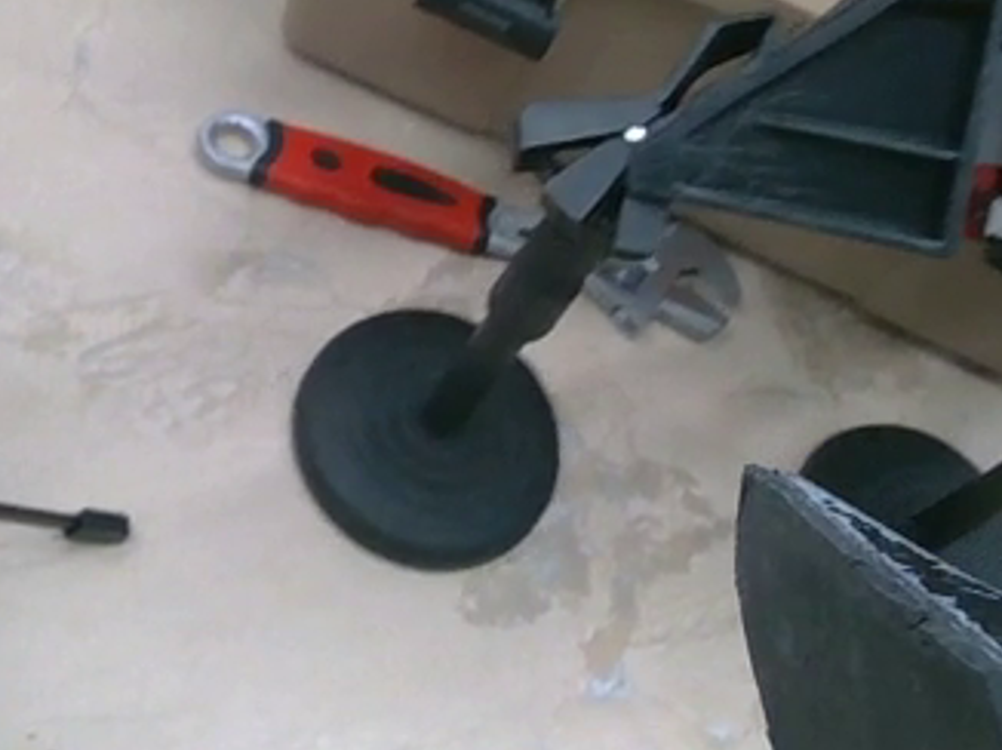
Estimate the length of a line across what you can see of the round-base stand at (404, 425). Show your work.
Real size ≈ 10.8 cm
Opposite edges: (317, 360), (536, 524)
Size in the image = sqrt((536 - 317)^2 + (524 - 360)^2) = 274 px
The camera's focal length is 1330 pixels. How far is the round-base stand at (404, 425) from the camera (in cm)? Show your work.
Distance = focal length * real size / size in the image = 1330 * 10.8 / 274 = 52.4 cm
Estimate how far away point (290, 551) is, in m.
0.495
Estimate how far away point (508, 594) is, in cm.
51.2
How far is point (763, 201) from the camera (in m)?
0.321
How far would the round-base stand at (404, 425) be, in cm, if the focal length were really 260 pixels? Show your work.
Distance = focal length * real size / size in the image = 260 * 10.8 / 274 = 10.2 cm
